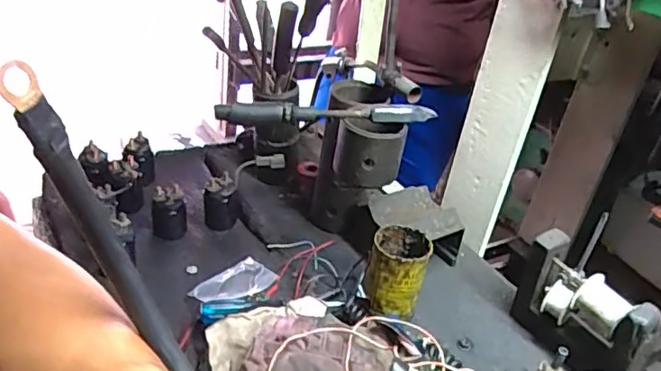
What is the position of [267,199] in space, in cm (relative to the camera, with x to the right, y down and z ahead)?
(-11.1, 2.5, 98.2)

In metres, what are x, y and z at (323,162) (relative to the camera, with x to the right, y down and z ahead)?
(-0.011, -0.036, 0.869)

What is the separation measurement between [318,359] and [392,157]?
269 mm

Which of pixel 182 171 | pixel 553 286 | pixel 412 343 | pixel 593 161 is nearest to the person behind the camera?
pixel 412 343

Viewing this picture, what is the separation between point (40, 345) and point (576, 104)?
1134 mm

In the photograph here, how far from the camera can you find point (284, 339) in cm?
61.2

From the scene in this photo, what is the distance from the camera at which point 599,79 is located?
1.111 meters

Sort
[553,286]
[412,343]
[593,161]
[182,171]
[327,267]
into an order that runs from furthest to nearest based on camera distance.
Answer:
[593,161], [182,171], [327,267], [553,286], [412,343]

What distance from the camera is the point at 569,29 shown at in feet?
3.265

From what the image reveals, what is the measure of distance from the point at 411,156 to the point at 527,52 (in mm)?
561

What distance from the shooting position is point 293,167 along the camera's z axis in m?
1.012

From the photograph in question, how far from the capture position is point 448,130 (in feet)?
4.413

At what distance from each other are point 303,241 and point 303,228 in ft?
0.153

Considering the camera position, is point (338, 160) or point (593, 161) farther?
point (593, 161)

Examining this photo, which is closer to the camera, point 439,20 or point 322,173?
point 322,173

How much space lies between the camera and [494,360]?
28.09 inches

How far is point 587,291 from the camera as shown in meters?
0.663

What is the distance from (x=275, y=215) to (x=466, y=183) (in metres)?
0.374

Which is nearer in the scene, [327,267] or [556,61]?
[327,267]

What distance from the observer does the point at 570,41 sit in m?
1.021

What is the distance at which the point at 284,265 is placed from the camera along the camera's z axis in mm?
825

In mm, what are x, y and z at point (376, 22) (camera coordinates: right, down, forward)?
(78, -274, 938)

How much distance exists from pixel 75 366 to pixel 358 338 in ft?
1.219
